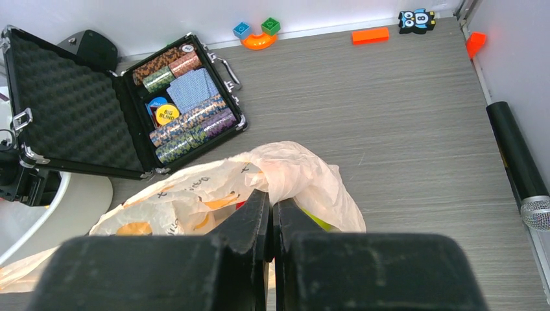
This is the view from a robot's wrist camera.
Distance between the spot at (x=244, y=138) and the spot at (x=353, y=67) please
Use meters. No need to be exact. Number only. 0.28
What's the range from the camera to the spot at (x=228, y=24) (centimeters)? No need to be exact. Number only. 67
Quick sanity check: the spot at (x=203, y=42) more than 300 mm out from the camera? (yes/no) Yes
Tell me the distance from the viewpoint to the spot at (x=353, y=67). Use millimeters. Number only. 604
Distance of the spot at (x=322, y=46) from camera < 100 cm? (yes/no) Yes
